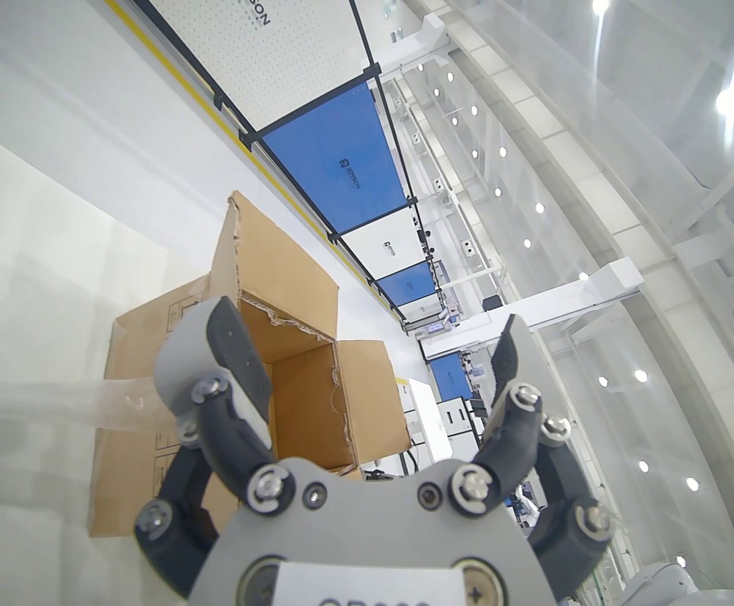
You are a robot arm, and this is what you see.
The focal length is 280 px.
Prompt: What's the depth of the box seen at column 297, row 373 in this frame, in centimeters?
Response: 53.7 centimeters.

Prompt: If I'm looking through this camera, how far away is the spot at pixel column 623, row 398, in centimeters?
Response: 534.5 centimeters.

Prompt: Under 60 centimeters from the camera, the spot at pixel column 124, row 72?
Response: No.

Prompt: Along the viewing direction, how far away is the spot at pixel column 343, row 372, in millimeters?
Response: 525 millimeters.

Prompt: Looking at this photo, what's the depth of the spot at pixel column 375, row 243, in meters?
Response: 3.569 meters.

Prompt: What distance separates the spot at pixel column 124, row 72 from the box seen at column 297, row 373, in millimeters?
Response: 1723 millimeters.

